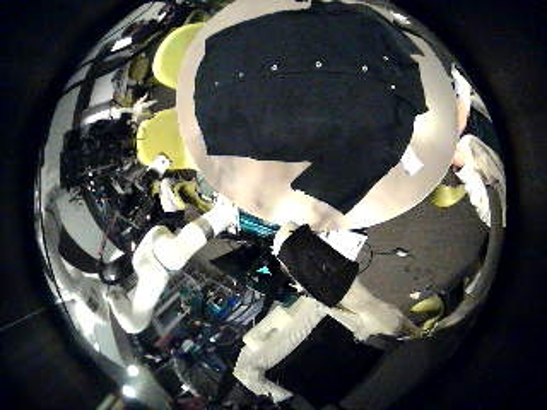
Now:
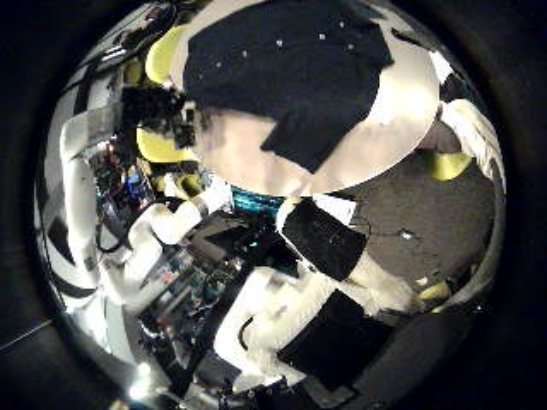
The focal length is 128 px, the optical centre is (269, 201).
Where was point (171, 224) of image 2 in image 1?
[175, 250]
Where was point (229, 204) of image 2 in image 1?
[234, 224]
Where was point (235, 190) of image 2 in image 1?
[241, 212]
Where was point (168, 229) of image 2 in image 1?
[172, 255]
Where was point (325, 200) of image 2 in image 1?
[340, 233]
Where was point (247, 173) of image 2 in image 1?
[262, 201]
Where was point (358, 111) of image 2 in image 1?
[391, 158]
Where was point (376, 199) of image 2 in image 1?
hidden
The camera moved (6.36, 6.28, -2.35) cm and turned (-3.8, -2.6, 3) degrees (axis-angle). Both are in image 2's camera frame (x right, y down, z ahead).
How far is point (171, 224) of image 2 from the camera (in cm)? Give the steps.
Match in image 1: (175, 250)
Lens distortion: too large to triangulate
Estimated depth ≈ 35.4 cm
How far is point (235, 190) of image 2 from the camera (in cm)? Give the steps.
Match in image 1: (241, 212)
Lens distortion: small
With the camera's turn undone = (241, 212) rotated by (3.8, 2.6, -3) degrees = (248, 205)
Disparity in y = 205 - 190 = 15 px
Pixels from centre = 205 - 201 = 4 px
Depth = (focal length · move down - pixels from centre · move ahead) / disparity = (128 · 6.28 - 4 · (-2.35)) / 15 = (803.84 - (-9.4)) / 15 = 813.24 / 15 = 54.2 cm
